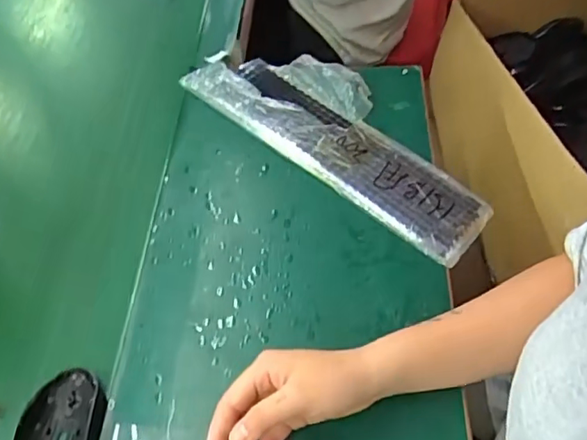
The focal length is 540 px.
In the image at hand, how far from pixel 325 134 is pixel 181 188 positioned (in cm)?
17.3

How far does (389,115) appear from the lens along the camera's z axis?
632mm

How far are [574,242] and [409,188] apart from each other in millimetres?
177

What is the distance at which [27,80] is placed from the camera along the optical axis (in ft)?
5.32

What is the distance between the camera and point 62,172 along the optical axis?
4.332 ft

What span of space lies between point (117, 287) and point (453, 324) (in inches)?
41.65

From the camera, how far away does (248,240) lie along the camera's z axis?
55.0 centimetres

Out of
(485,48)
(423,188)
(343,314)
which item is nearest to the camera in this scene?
(343,314)

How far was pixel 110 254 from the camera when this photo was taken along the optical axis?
52.49 inches

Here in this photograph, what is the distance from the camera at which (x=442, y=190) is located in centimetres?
54.8

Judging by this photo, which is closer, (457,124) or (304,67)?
(304,67)

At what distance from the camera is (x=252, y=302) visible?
1.673 feet

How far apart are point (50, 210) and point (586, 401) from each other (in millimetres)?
1222

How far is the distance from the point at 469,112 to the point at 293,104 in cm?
33.5

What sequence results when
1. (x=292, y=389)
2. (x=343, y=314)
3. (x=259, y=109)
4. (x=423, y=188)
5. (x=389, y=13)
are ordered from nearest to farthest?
(x=292, y=389)
(x=343, y=314)
(x=423, y=188)
(x=259, y=109)
(x=389, y=13)

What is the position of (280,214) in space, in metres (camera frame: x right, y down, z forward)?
(-0.013, -0.006, 0.563)

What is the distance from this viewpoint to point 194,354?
48.9cm

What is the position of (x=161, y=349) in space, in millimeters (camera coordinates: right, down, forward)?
(-119, 117, 493)

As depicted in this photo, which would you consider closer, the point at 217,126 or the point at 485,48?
the point at 217,126

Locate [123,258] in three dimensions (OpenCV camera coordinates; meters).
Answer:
(-0.418, 0.095, 1.350)

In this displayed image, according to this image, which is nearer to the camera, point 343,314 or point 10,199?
point 343,314

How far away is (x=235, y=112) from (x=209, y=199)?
0.416 ft

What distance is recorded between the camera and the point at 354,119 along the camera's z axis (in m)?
0.63
